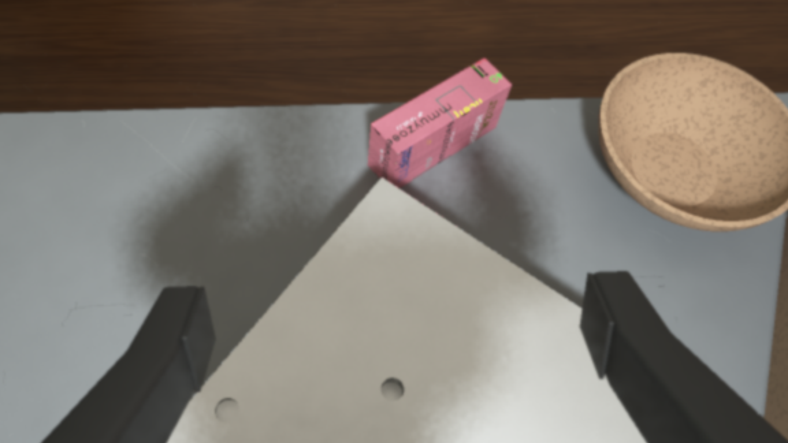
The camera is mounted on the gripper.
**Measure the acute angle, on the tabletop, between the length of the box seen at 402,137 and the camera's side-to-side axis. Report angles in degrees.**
37 deg

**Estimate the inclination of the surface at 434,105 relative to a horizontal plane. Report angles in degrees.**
0 deg

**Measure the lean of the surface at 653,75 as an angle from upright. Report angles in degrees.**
26 deg

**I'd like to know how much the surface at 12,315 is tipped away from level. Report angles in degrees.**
0 deg

